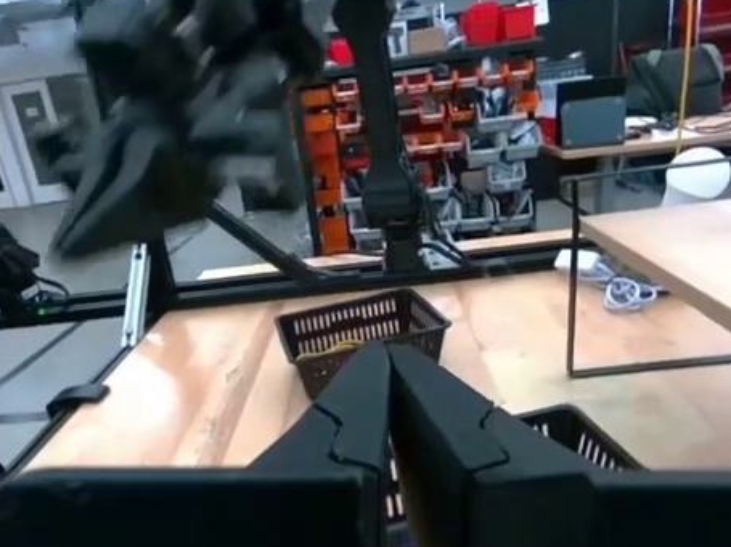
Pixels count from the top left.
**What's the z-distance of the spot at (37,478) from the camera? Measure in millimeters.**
33 millimeters

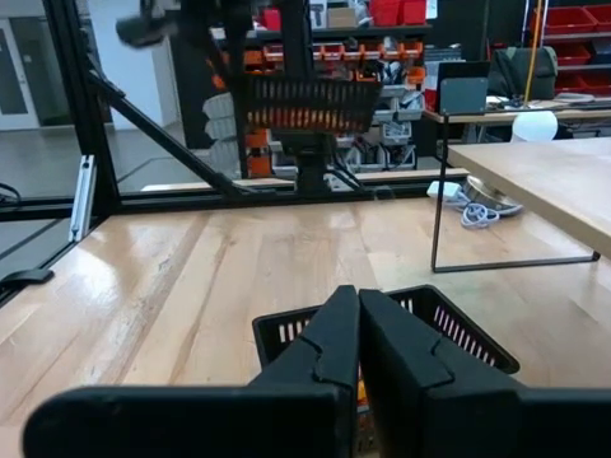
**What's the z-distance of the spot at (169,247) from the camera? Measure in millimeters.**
587 millimeters

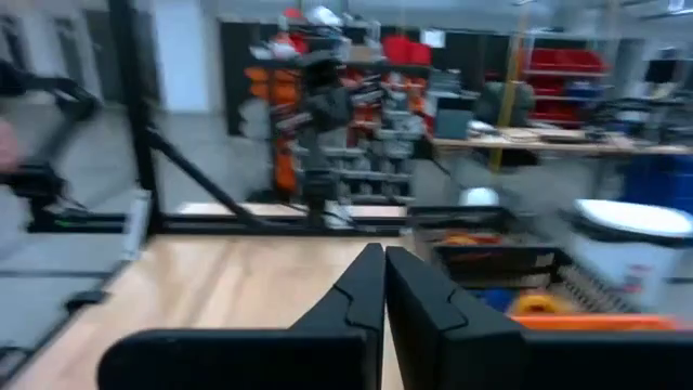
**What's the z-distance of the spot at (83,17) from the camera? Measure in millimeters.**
3857 millimeters

